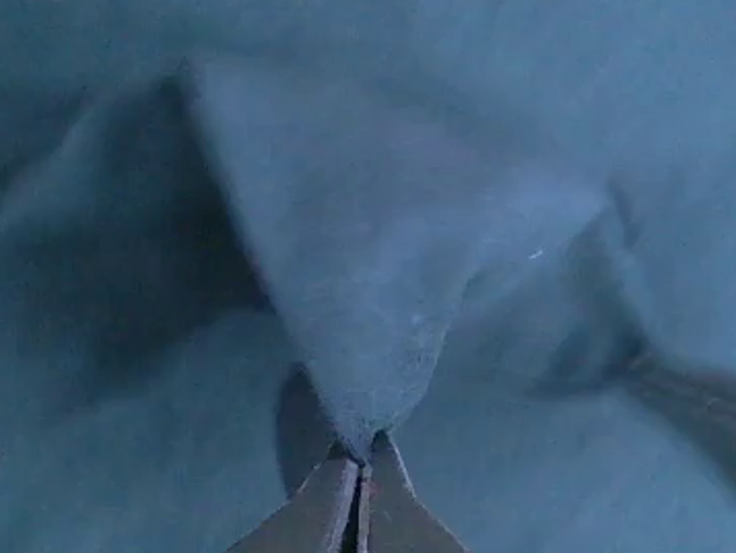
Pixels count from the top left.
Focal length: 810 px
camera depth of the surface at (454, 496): 25.8 centimeters
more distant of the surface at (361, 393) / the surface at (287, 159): the surface at (287, 159)
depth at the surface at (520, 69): 23.6 centimeters
